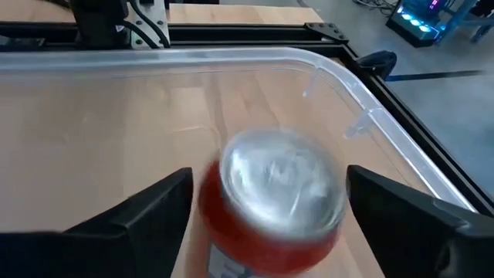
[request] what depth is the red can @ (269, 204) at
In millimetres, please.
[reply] 85 mm
